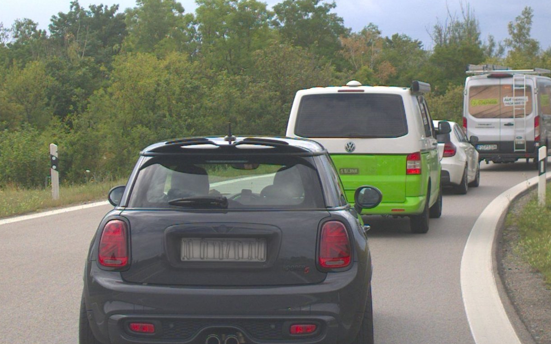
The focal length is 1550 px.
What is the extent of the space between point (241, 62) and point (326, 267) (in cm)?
5949

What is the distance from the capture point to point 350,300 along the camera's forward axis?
8.63 m

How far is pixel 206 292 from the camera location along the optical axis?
8.63m

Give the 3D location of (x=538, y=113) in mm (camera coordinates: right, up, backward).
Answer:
(6566, 1437, -38807)

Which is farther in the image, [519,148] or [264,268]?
[519,148]

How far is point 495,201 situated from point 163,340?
756 inches

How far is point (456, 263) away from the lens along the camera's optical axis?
16.5m

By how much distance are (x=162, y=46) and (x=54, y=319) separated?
185 feet

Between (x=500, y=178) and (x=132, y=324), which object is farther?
(x=500, y=178)

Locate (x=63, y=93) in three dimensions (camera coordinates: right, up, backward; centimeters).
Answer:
(-956, 353, -6946)

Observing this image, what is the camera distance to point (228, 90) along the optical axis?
6090 cm

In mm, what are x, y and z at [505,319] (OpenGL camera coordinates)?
(1765, -1125, -11975)

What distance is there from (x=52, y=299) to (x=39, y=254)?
4.28 metres

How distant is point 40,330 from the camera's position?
37.1 ft

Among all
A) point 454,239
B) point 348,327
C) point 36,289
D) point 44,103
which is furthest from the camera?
point 44,103

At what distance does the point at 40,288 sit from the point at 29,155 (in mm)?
33158

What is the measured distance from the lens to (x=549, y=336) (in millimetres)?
11530

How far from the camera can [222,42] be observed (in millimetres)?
69089

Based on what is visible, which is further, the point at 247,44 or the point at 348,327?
the point at 247,44

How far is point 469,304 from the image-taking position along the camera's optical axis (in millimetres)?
12899

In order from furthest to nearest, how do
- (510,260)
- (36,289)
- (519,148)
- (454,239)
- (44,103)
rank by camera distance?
(44,103)
(519,148)
(454,239)
(510,260)
(36,289)

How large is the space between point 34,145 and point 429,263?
31933 millimetres

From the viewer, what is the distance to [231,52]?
71460 millimetres
